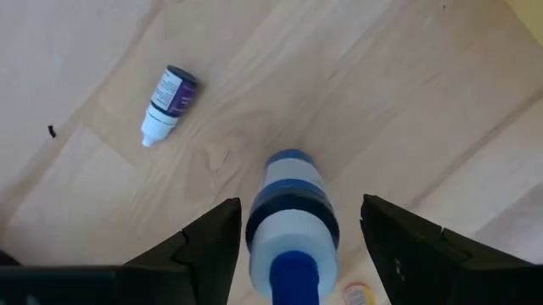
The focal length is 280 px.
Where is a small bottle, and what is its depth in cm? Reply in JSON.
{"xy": [174, 93], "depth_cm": 15.3}
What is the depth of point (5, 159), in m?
0.188
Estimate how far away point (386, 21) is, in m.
0.154
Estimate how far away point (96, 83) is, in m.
0.171
